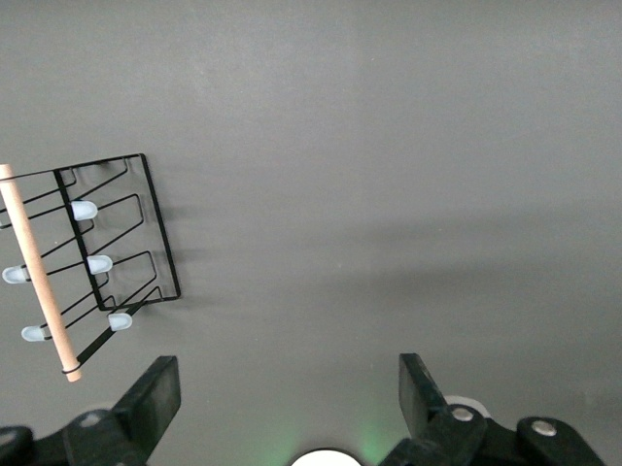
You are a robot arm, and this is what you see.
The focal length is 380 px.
Can you tell me which is farther away, the holder at pixel x=107, y=262 or point x=594, y=355?

point x=594, y=355

If I'm looking through this camera, how far away is point x=392, y=69 (m)?

0.501 metres

For point x=473, y=335 and point x=600, y=26, whose distance to the camera is larger?

point x=473, y=335

